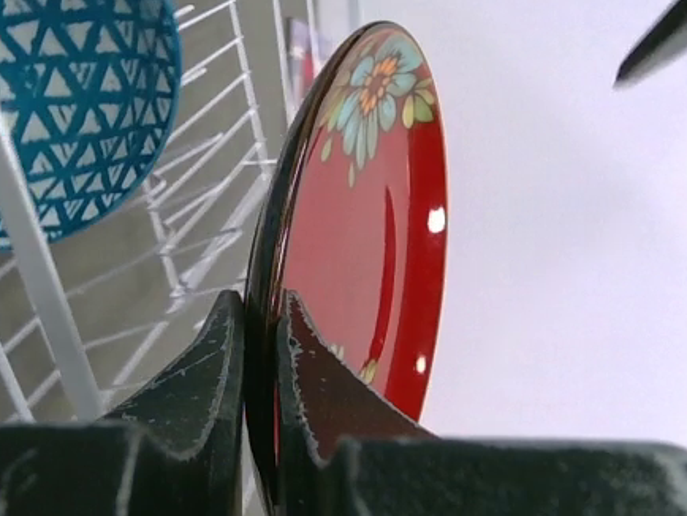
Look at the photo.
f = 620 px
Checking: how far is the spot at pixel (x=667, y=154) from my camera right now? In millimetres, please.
730 millimetres from the camera.

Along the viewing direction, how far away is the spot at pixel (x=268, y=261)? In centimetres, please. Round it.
It's about 12 centimetres away.

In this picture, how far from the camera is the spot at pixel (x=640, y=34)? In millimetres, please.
Roughly 713 millimetres from the viewpoint.

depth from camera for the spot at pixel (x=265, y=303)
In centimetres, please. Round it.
12 centimetres.

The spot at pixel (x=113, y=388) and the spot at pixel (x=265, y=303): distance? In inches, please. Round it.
About 11 inches apart.

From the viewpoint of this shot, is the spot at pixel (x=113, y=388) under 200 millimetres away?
no

